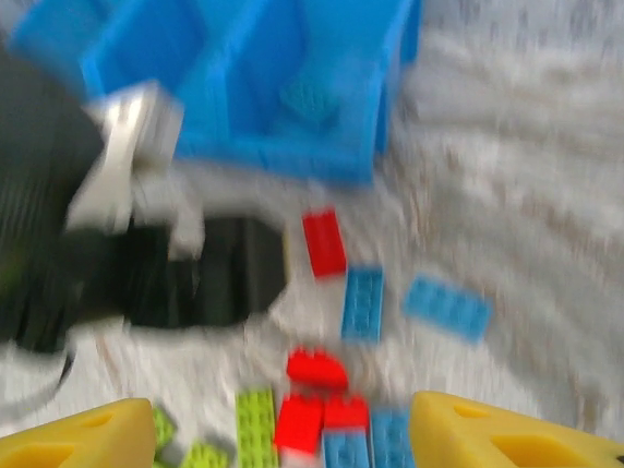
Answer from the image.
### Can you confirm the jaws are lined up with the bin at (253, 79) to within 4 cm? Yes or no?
No.

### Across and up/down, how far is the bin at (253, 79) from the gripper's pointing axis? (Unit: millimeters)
Left 23 mm / up 48 mm.

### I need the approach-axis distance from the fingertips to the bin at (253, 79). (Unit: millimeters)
398 mm.

